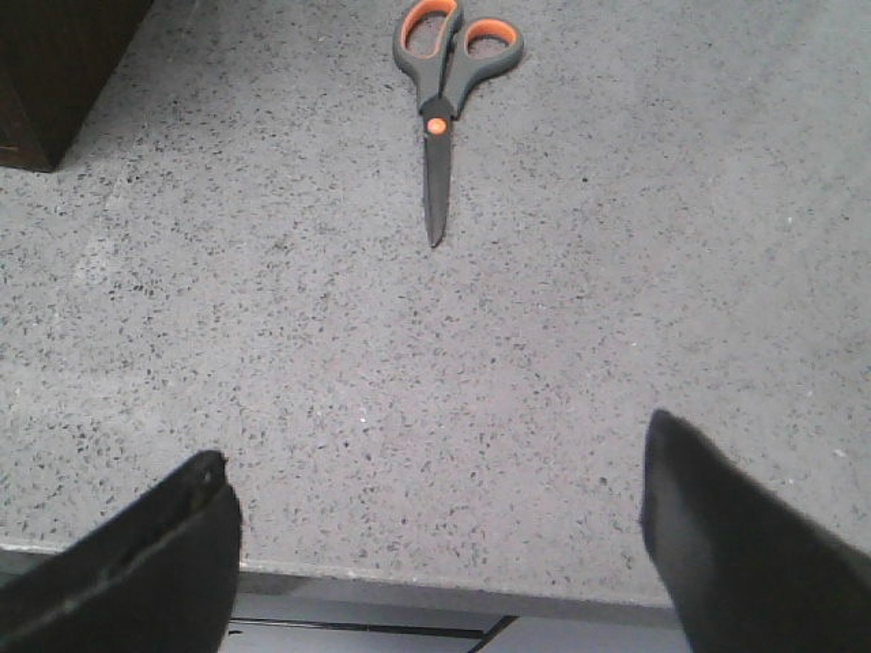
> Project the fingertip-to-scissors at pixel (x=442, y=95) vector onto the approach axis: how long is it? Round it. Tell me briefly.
12 inches in the pointing direction.
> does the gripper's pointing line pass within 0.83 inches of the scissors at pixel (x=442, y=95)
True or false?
False
